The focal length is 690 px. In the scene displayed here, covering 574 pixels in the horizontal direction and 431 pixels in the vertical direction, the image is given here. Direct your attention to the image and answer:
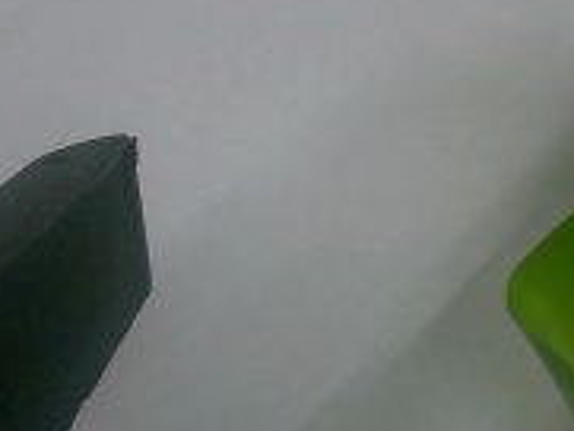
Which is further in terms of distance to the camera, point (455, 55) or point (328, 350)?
point (455, 55)

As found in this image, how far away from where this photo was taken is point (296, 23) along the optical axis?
0.210 meters

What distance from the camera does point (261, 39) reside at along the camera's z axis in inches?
8.16

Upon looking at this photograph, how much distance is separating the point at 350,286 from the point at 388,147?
0.044 meters

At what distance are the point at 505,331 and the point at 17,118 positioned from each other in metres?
0.137

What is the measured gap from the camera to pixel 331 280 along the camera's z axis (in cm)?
15.7

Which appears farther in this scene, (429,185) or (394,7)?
(394,7)

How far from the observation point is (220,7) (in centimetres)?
21.7

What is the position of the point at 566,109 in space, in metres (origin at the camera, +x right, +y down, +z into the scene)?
(0.079, -0.030, 0.185)

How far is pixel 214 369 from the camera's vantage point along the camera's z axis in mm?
146

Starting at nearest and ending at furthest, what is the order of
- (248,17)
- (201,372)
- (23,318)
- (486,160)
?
(23,318) < (201,372) < (486,160) < (248,17)

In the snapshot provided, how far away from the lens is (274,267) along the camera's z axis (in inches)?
6.28

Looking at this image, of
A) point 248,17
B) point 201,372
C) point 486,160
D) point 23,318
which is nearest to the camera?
point 23,318

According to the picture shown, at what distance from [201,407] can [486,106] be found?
4.34 inches

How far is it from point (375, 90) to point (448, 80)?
0.022 metres

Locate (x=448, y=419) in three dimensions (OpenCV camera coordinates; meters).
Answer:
(0.033, 0.041, 0.135)

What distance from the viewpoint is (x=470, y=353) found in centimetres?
14.4

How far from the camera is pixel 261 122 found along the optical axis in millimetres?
187

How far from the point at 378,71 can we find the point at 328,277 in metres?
0.070

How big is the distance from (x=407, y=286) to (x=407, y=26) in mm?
92

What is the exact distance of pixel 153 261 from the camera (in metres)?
0.162

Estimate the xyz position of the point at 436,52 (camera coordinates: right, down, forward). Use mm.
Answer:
(45, -49, 201)

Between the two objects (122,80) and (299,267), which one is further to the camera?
(122,80)
